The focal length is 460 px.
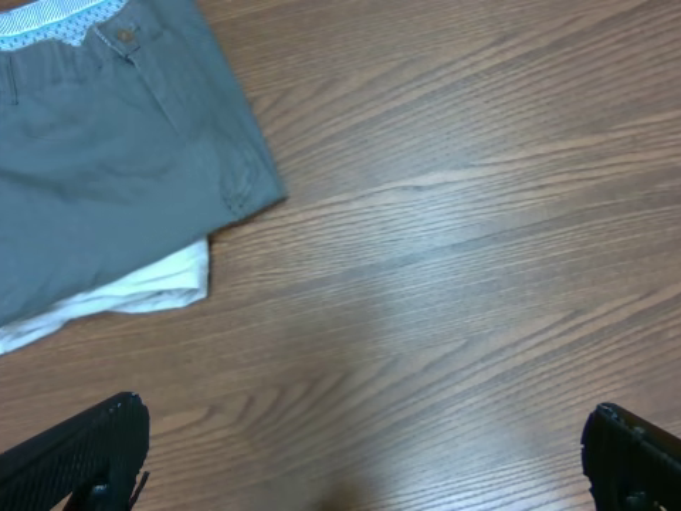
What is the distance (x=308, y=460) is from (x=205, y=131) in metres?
0.32

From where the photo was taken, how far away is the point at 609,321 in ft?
1.39

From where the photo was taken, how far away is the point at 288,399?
17.33 inches

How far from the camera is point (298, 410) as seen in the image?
1.438 feet

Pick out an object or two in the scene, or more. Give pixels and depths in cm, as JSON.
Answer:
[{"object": "folded cream garment", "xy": [126, 291], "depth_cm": 41.1}]

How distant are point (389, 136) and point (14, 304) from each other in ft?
1.17

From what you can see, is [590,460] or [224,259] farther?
[224,259]

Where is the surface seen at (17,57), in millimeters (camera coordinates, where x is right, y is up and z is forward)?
(-283, 174, 420)

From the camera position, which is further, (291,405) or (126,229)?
(291,405)

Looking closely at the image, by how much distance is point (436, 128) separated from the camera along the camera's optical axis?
45.3 cm

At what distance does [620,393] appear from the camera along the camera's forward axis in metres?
0.42

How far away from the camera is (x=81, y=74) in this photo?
0.42m

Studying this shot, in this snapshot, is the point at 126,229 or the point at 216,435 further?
the point at 216,435

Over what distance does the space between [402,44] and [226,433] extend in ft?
1.38

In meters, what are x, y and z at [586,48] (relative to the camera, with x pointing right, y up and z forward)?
(0.249, 0.209, 0.449)

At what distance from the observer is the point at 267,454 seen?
43.7cm

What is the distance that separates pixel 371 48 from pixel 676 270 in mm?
371

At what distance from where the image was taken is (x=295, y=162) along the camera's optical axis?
461mm
